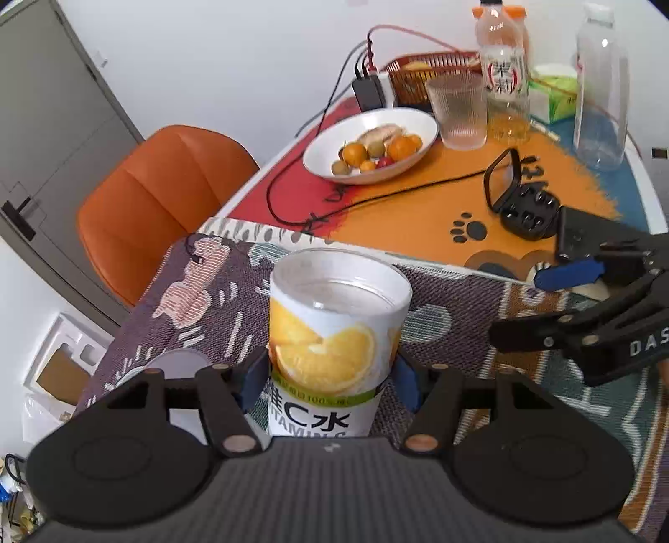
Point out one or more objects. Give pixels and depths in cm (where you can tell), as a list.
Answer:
- red basket (422, 75)
- white fruit bowl (372, 144): 41.3 cm
- ribbed glass (458, 113)
- open black earbud case (523, 201): 27.1 cm
- patterned mat (460, 318): 22.8 cm
- clear plastic cup (335, 334)

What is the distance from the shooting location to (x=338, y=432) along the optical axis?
12.2 cm

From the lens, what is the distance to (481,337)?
0.707 feet

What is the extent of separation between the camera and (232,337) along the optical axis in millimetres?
307

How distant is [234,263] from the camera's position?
0.374 metres

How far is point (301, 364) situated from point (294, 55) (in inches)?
32.99

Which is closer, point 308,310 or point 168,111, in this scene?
point 308,310

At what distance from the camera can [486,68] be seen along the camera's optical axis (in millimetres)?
296

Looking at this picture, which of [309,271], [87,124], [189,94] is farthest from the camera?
[87,124]

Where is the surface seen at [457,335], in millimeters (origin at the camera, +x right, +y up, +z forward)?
(97, -43, 225)

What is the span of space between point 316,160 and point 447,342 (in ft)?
1.061

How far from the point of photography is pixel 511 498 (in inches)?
1.50

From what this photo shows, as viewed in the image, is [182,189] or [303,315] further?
[182,189]

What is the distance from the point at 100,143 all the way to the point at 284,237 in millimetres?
1436

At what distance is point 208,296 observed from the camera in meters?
0.358

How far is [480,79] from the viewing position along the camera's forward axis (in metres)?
0.314

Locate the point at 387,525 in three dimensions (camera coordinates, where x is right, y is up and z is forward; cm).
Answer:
(0.9, -3.9, 3.8)

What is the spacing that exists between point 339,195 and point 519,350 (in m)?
0.326
